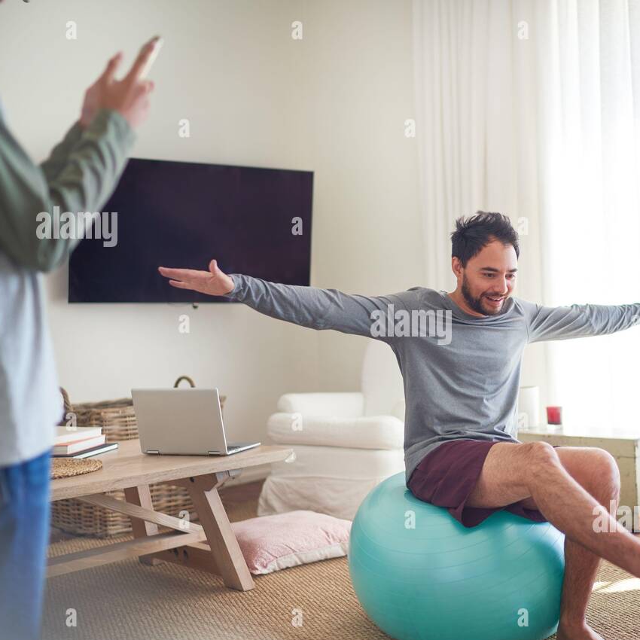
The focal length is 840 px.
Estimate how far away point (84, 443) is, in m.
2.77
